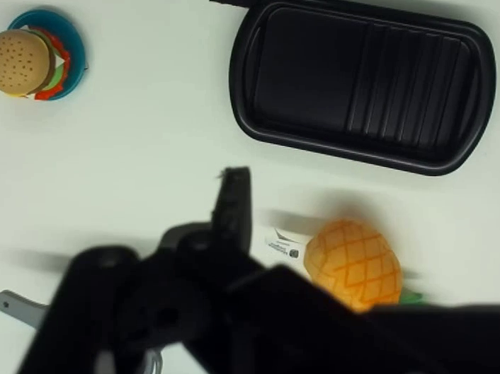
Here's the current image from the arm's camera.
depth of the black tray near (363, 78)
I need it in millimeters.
about 532 millimeters
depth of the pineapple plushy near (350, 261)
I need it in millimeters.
about 493 millimeters
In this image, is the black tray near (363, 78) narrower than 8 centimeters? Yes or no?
no
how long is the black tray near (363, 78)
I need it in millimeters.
about 259 millimeters
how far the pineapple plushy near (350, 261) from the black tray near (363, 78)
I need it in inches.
about 7.2 inches
